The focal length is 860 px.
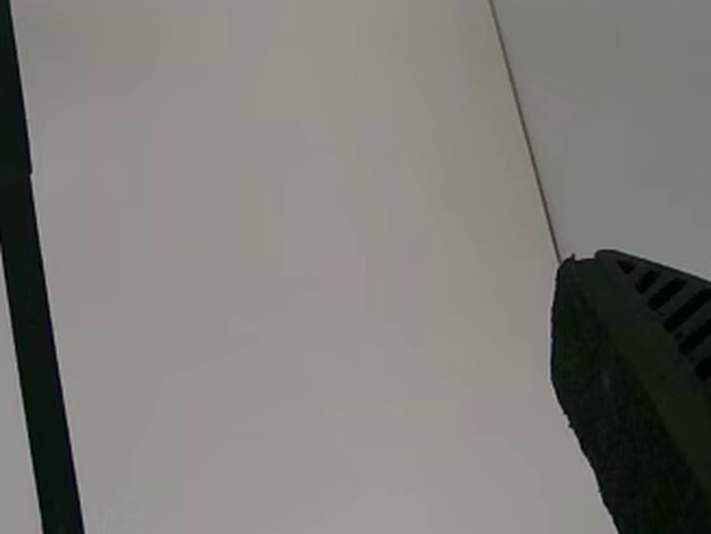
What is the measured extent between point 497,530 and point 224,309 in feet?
0.630

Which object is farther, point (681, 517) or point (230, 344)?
point (230, 344)

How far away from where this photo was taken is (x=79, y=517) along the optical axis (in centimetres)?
39.2

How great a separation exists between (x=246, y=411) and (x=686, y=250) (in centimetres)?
24.4

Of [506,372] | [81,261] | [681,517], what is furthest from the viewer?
[506,372]

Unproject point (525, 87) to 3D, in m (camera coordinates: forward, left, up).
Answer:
(0.547, -0.109, 0.115)

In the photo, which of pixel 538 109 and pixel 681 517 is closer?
pixel 681 517

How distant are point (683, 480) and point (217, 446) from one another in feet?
1.203

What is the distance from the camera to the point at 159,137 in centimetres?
44.9

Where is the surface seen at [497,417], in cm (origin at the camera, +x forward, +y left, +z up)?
(49.1, -8.0, -8.5)

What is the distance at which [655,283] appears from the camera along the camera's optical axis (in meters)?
0.103

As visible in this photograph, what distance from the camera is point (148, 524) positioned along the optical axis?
1.324ft

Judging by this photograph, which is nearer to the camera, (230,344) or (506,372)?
(230,344)

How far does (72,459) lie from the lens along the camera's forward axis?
0.397 meters

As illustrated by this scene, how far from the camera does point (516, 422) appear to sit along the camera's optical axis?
0.496 metres

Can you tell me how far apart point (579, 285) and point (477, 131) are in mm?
438

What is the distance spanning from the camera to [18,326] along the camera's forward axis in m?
0.400

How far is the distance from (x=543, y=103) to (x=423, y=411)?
0.209 m

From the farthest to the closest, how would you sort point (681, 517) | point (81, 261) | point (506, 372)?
point (506, 372) > point (81, 261) > point (681, 517)

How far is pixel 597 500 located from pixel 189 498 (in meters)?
0.239

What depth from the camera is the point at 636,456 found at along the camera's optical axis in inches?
3.55

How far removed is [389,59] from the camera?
1.704 feet

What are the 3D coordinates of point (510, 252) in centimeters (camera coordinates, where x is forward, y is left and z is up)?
(52.1, -9.3, 0.9)
